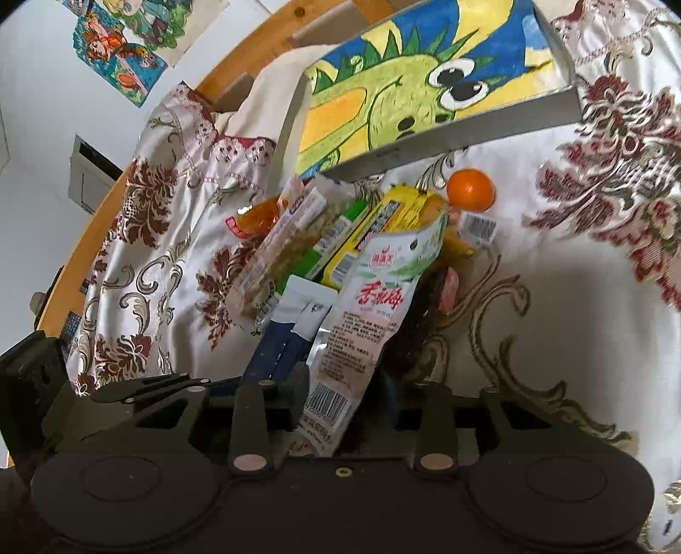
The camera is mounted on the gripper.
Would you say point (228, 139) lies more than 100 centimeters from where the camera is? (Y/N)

N

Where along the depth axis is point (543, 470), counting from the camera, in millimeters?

47

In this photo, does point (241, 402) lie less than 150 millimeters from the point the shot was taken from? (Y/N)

Y

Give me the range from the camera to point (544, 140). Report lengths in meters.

0.172

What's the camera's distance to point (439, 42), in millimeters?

269

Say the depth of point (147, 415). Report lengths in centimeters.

7.0

